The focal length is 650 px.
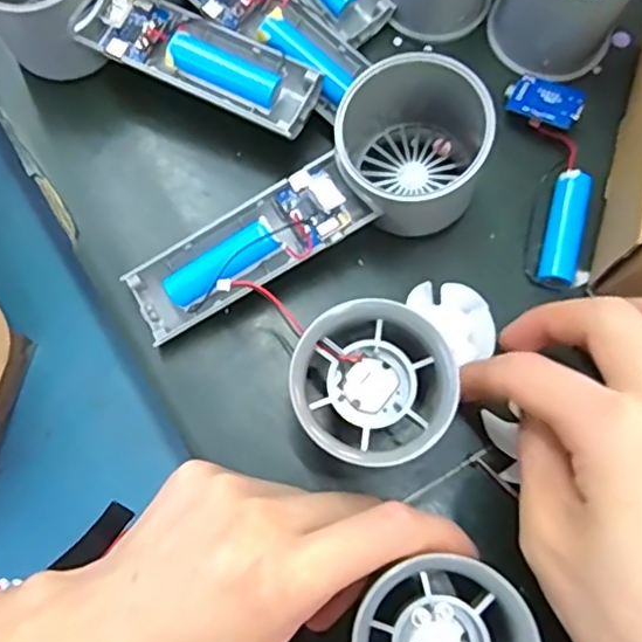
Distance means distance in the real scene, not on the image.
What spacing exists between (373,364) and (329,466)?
0.070 m

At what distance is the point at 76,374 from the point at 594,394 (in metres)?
0.956

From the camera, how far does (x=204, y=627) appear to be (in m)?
0.202

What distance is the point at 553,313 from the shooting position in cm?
24.1

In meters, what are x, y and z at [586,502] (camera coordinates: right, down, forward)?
(0.075, 0.051, 0.188)

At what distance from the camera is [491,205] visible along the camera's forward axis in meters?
0.307

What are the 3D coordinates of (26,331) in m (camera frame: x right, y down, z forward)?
(-0.473, 0.017, 1.025)

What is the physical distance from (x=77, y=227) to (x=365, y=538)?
18.9 cm

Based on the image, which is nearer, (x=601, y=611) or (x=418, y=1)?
(x=601, y=611)

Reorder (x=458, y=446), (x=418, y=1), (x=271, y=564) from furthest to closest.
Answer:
1. (x=418, y=1)
2. (x=458, y=446)
3. (x=271, y=564)

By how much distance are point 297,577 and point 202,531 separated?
0.037 metres

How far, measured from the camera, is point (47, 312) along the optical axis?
3.387 ft

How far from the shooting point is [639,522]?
0.180m

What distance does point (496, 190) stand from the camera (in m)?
0.308

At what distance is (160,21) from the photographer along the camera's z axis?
0.284 meters

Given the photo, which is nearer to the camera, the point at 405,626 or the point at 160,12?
the point at 405,626

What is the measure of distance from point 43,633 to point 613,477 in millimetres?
189

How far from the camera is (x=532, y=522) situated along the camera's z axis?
0.203 m

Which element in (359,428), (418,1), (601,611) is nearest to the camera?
(601,611)

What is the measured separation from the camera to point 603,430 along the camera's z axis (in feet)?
0.625

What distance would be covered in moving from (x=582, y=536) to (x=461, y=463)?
8.3 cm

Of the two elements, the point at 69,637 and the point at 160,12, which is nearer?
the point at 69,637

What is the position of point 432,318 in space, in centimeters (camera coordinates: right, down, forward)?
(4.6, -0.1, 27.3)
